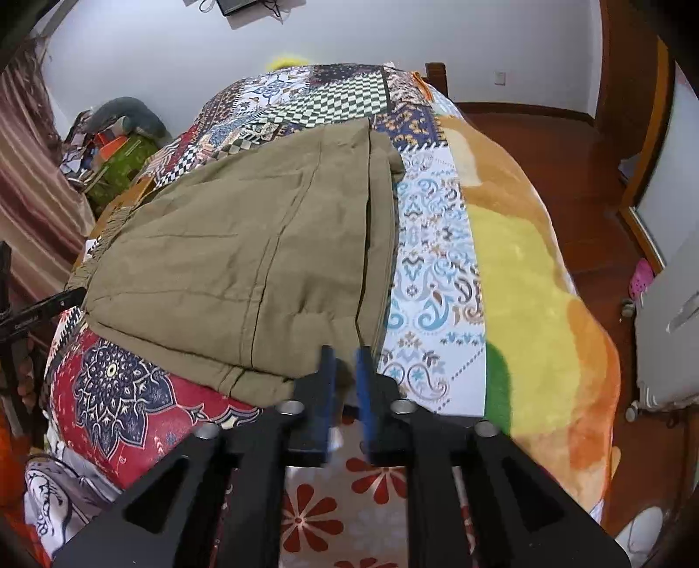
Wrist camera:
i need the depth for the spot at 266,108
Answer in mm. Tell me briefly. I'd say 528mm.
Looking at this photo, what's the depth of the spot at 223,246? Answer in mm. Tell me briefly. 174mm, roughly.
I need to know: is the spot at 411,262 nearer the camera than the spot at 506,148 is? Yes.
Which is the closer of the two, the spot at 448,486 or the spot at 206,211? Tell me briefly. I'd say the spot at 448,486.
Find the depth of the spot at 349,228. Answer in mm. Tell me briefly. It's 186mm away.
